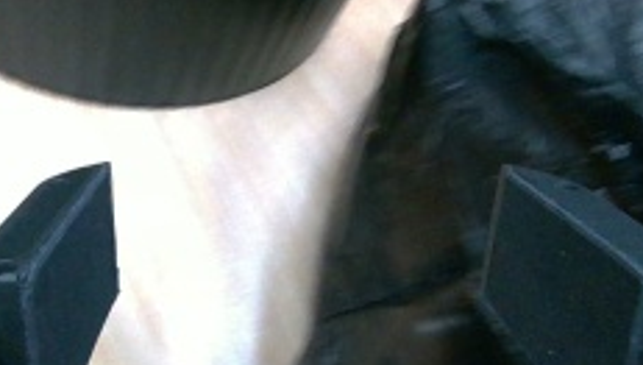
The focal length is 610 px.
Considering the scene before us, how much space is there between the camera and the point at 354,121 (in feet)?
0.789

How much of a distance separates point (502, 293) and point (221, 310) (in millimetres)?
101

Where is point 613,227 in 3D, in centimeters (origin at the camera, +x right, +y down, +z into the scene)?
(3.8, 0.6, 8.4)

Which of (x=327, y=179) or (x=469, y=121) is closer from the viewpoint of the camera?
(x=469, y=121)

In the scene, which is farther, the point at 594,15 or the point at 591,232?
the point at 594,15

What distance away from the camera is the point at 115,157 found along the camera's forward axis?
19.2 cm

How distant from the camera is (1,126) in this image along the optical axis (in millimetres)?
183

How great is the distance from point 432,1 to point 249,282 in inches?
4.12

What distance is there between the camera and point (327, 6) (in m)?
0.216

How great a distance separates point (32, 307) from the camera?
0.066 m

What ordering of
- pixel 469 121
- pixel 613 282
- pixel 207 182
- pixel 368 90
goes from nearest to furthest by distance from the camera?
1. pixel 613 282
2. pixel 469 121
3. pixel 207 182
4. pixel 368 90

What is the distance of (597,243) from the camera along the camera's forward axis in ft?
0.264

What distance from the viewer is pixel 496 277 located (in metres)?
0.101

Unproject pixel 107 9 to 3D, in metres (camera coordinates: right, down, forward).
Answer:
(-0.062, -0.050, 0.169)

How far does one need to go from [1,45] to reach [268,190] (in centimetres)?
9.9

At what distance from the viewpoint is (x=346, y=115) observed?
9.47 inches

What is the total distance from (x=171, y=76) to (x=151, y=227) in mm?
51

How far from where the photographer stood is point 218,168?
20.6cm

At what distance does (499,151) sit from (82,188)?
126 millimetres

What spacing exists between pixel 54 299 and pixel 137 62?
130 mm

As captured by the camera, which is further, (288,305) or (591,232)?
(288,305)

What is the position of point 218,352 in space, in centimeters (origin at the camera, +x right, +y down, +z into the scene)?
(-3.0, 4.9, 17.3)

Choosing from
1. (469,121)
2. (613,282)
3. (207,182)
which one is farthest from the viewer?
(207,182)
